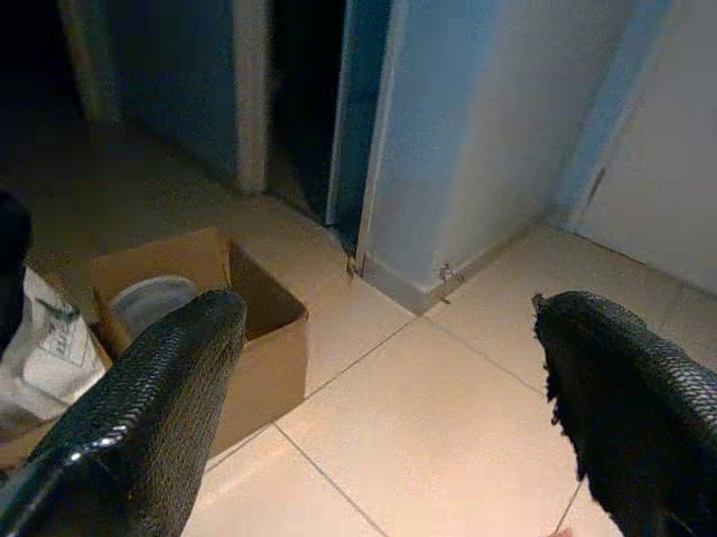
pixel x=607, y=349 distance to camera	8 cm.
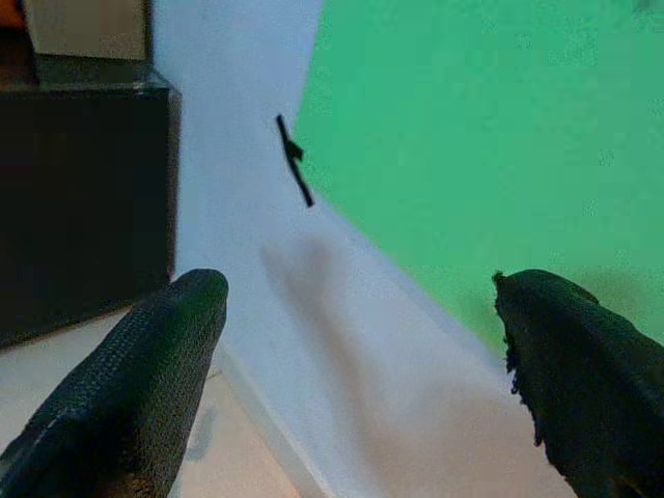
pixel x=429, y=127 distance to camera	37 cm.
